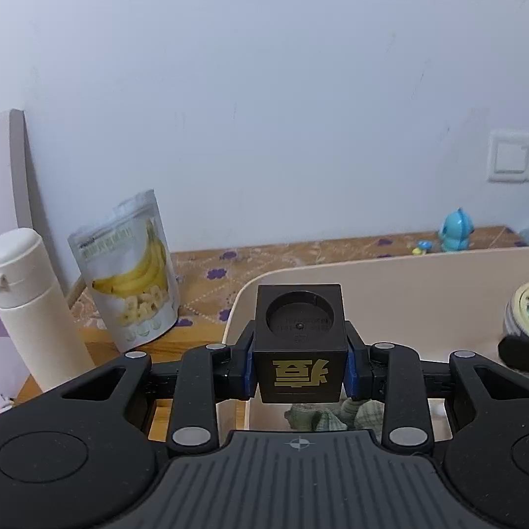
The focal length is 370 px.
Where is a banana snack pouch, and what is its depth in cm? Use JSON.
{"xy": [129, 274], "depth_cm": 36.2}
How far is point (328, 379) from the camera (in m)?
0.119
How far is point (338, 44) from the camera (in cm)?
47.1
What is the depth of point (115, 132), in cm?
49.3
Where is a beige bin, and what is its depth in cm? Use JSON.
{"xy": [400, 274], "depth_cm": 29.8}
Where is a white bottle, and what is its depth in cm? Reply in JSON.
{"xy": [25, 299], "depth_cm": 22.3}
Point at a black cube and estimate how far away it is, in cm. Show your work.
Location: (300, 353)
Endpoints: (252, 344), (348, 343)
Span in pixels = √((348 - 252)² + (344 - 343)²) = 96 px
True span ≈ 3.1 cm
Depth = focal length · true span / span in pixels = 370 · 3.1 / 96 = 11.9 cm
